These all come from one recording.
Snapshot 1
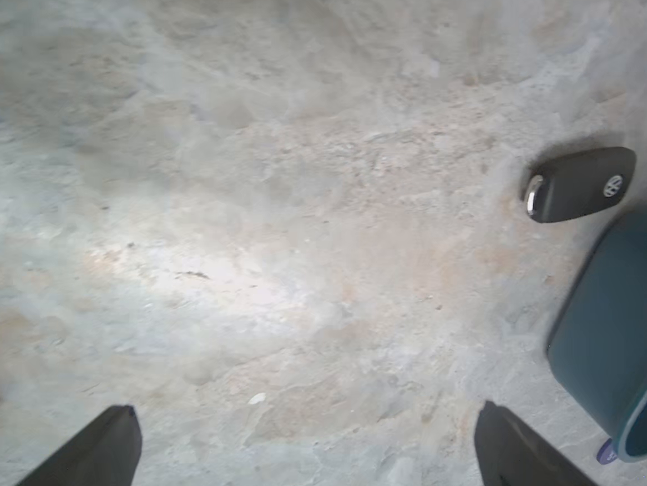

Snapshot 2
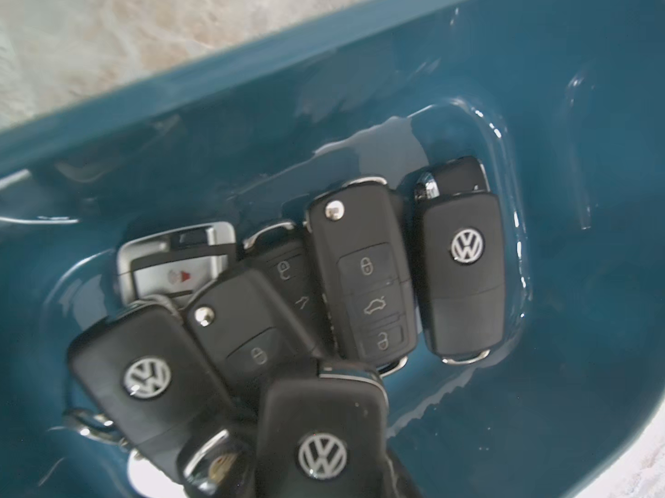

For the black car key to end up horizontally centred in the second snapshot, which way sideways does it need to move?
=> left
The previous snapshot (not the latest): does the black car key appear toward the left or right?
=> right
